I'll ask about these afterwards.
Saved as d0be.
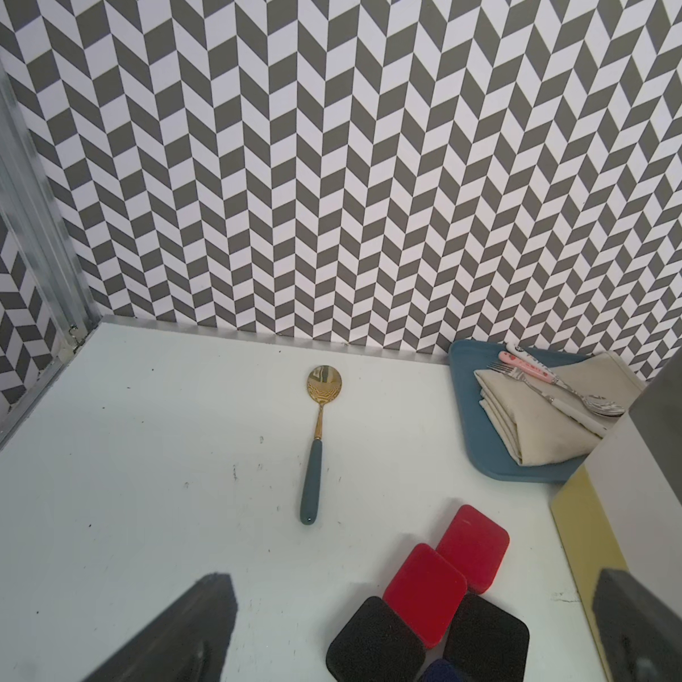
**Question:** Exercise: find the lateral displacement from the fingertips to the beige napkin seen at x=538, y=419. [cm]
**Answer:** Probably 17.9 cm right.

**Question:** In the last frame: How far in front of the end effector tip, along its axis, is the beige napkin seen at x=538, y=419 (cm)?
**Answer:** 32.3 cm in the pointing direction.

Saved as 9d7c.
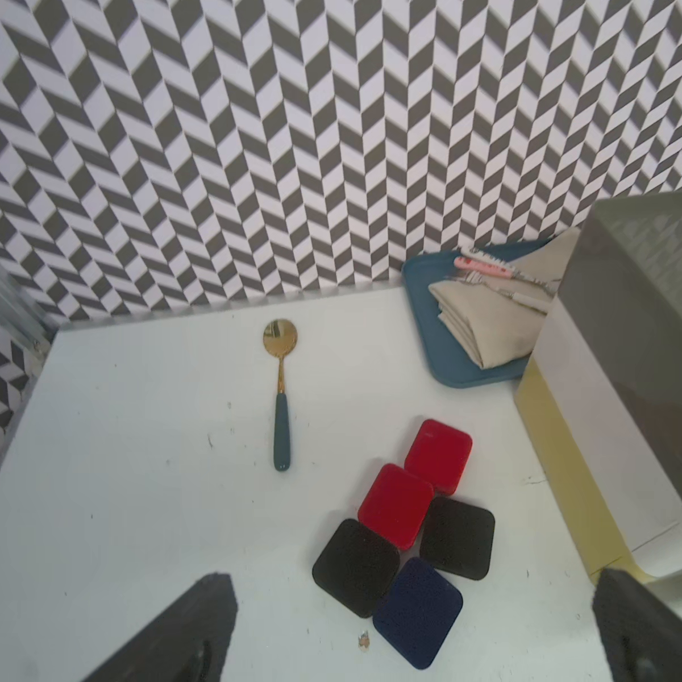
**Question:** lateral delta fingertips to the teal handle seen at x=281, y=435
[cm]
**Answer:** Something like 11.4 cm left.

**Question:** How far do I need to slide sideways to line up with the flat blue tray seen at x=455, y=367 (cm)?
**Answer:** Around 7.6 cm right.

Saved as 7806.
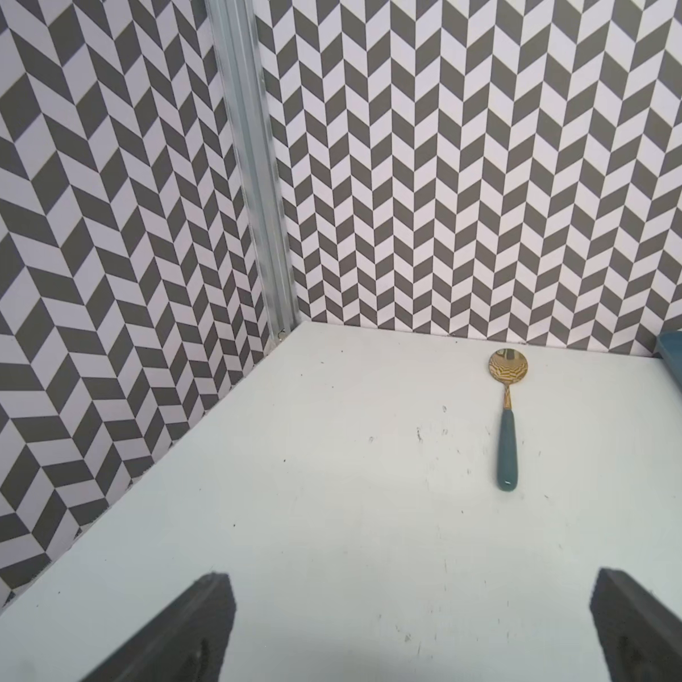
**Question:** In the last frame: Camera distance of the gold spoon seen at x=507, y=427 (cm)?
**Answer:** Maybe 32.2 cm.

